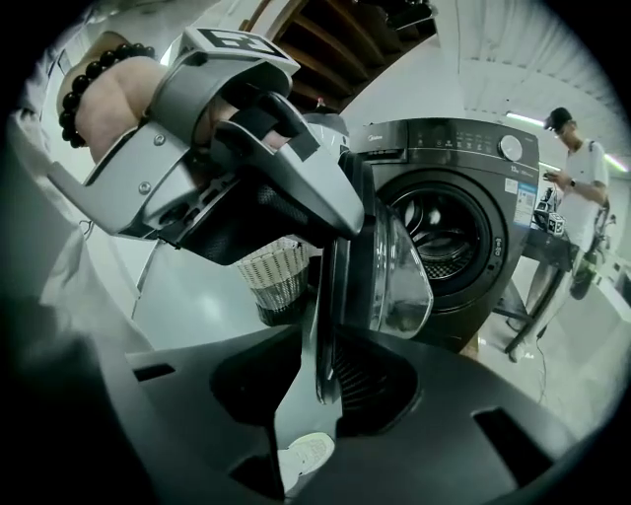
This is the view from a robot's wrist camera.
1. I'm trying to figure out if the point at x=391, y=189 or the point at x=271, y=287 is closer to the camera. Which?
point at x=391, y=189
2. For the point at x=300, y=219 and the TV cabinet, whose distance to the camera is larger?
Not found.
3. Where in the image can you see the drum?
x=449, y=232
